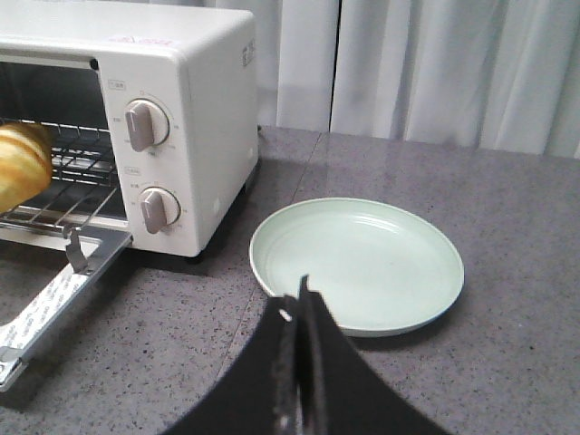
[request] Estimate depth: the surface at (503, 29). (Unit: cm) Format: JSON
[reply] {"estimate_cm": 62.4}
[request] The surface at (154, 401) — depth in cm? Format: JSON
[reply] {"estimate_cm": 30.9}
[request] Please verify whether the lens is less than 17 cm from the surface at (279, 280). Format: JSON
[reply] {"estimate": false}
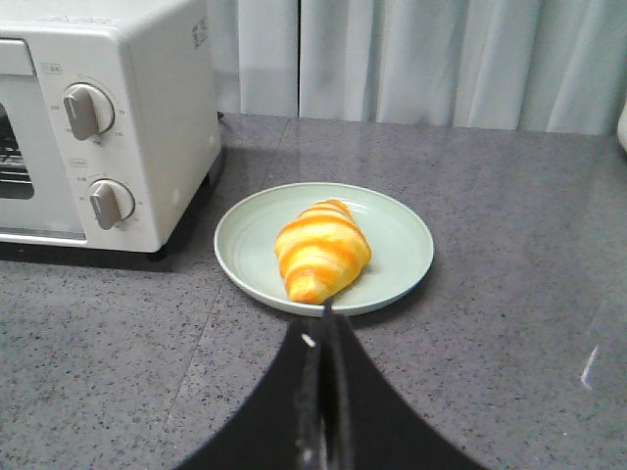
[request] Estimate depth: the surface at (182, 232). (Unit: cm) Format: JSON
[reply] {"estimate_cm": 48.0}
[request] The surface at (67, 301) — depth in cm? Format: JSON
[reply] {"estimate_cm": 39.5}
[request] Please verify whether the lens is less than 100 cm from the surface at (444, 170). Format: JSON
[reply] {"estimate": true}
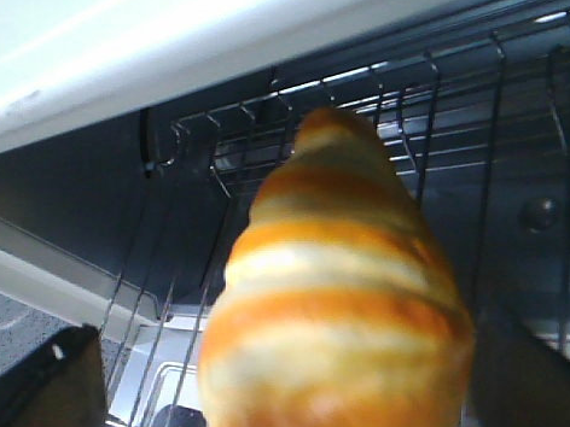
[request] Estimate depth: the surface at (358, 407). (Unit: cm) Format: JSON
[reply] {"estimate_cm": 11.5}
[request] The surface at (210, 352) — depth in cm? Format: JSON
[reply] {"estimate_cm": 12.2}
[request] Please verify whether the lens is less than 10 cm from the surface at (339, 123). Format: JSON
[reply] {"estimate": false}
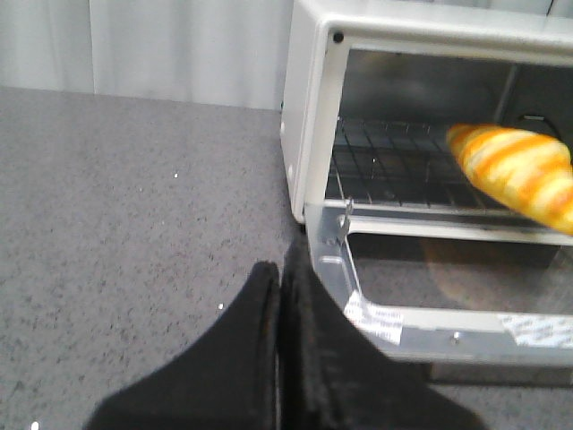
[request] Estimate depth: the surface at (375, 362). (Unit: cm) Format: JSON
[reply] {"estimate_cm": 7.2}
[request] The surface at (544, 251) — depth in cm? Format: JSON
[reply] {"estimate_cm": 43.6}
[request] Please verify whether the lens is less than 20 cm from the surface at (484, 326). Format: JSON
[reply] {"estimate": false}
